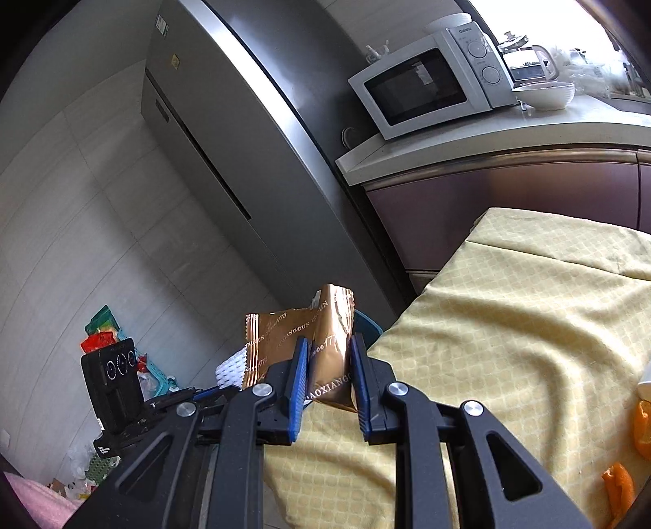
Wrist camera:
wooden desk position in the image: Not found.
point (281, 103) compared to the yellow-clothed worktop at pixel (509, 326), nearer: yellow-clothed worktop at pixel (509, 326)
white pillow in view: No.
camera depth of the gold snack wrapper (centimeters): 15.3
